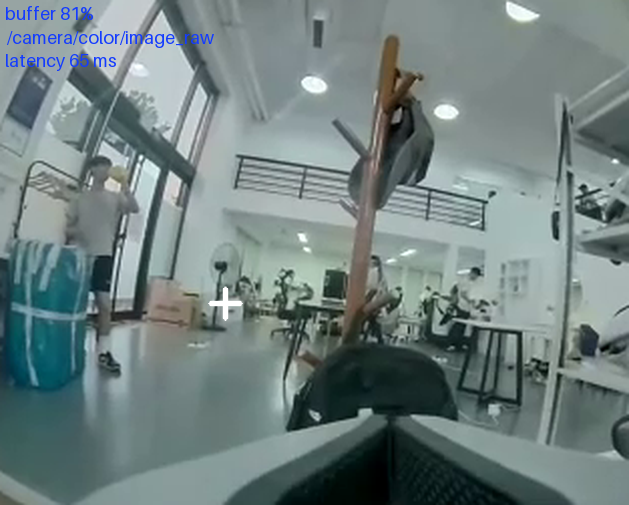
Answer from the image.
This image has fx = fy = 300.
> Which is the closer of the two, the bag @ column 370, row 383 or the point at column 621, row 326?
It looks like the bag @ column 370, row 383 is nearer.
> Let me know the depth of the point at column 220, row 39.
Close to 14.7 feet.
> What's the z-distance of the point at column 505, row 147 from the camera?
I'd estimate 17.5 feet.
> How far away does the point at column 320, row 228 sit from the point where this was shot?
That's 20.9 feet.
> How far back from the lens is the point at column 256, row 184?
The camera is 21.4 feet from the point at column 256, row 184.
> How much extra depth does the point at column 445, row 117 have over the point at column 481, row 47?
Something like 5.9 feet.
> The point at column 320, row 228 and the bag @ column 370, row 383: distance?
19.6 feet or so.
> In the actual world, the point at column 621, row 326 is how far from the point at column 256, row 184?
Straight line: 21.4 feet.
